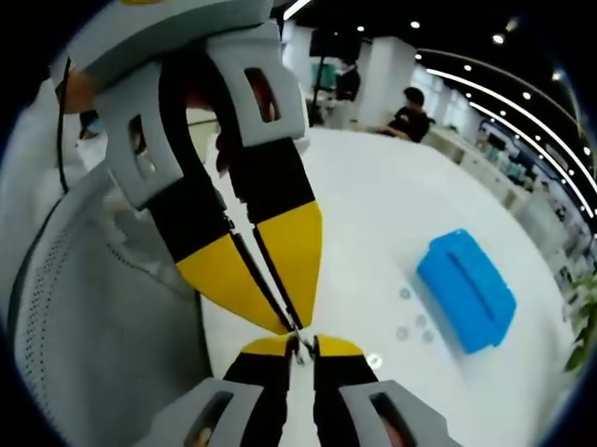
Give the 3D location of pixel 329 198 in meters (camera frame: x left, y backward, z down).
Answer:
(-0.051, -0.348, -0.068)

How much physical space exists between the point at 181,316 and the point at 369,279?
225 millimetres

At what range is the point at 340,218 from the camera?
0.31 meters

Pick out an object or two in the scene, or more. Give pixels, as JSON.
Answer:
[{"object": "tweezers", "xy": [266, 290]}]

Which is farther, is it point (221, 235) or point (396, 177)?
point (396, 177)

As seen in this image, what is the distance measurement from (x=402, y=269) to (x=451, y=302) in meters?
0.09

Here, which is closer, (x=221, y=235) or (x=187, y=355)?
(x=221, y=235)

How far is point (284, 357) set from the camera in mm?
74

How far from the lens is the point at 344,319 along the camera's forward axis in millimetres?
194

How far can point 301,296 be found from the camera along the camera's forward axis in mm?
69

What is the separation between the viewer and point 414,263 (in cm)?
26.1

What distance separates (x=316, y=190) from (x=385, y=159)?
345 millimetres

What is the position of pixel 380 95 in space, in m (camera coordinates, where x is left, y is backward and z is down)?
(-1.473, -2.777, -2.650)

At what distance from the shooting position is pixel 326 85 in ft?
4.41

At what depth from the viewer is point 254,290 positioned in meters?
0.07

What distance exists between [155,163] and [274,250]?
5.1cm

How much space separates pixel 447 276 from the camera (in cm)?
19.4

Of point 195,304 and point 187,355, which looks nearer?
point 187,355
